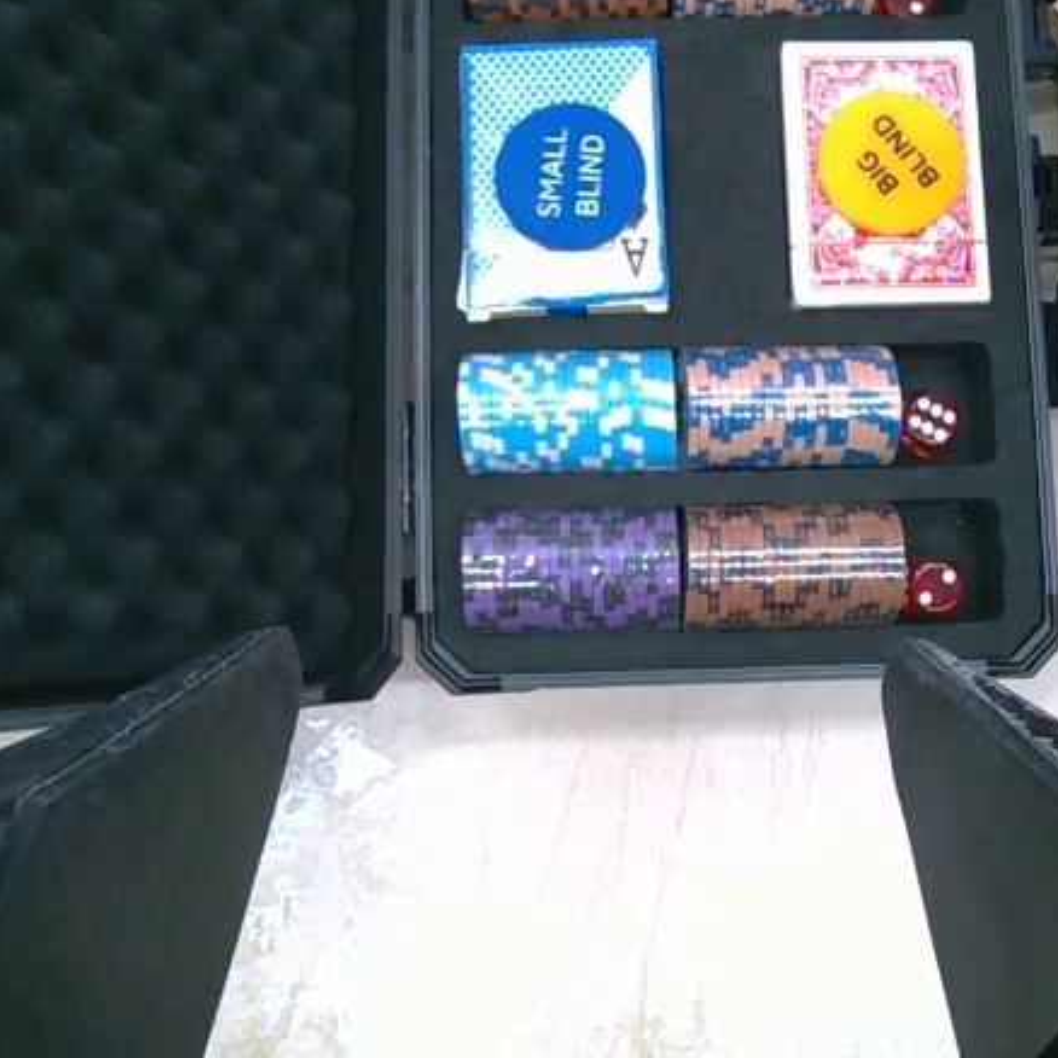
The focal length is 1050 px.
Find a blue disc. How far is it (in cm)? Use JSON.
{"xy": [571, 170], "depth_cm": 33.6}
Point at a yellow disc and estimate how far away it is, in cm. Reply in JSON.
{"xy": [890, 158], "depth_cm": 34.2}
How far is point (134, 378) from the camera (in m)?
0.30
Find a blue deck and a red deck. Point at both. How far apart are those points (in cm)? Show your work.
Blue deck: pixel (559, 286), depth ≈ 33.6 cm
Red deck: pixel (885, 262), depth ≈ 34.1 cm
Offset across the image ≈ 10.7 cm
Depth offset = 34.1 - 33.6 = 0.5 cm
Straight-line distance = √(offset across the image² + depth offset²) = √(10.7² + 0.5²) = 10.7 cm
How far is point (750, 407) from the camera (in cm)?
32.5
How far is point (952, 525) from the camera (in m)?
0.35
